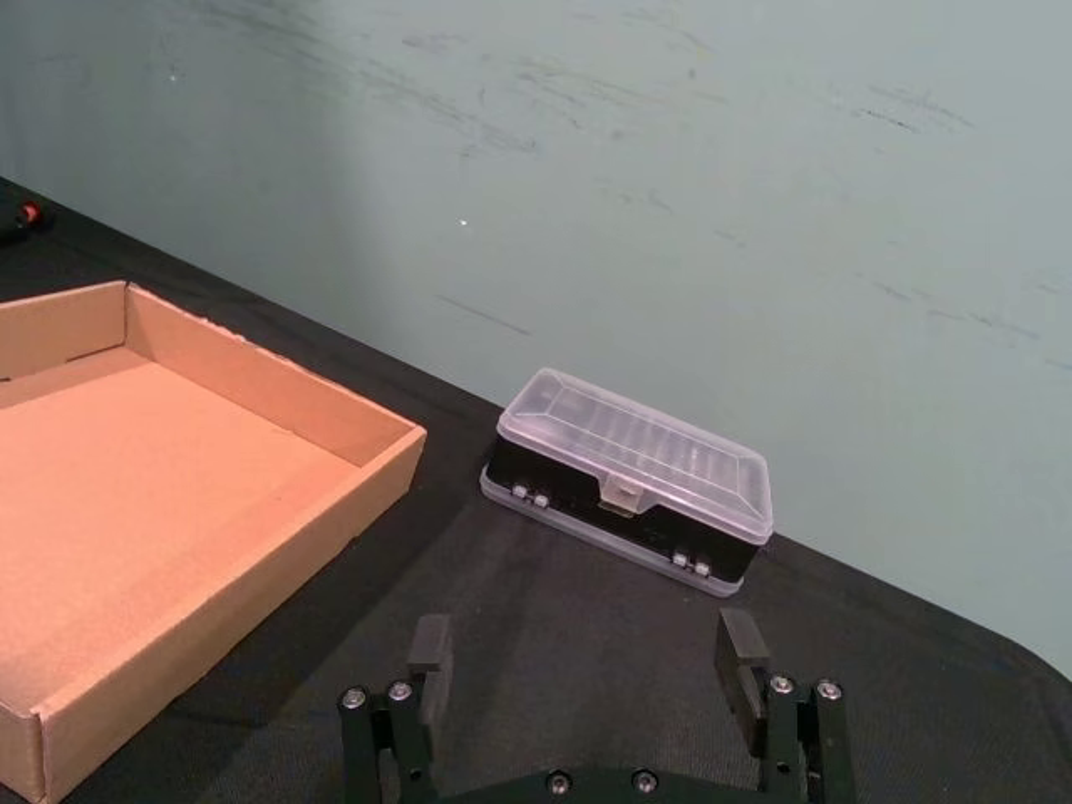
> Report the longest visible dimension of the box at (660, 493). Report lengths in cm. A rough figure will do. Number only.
15
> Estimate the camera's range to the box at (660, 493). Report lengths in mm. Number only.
344
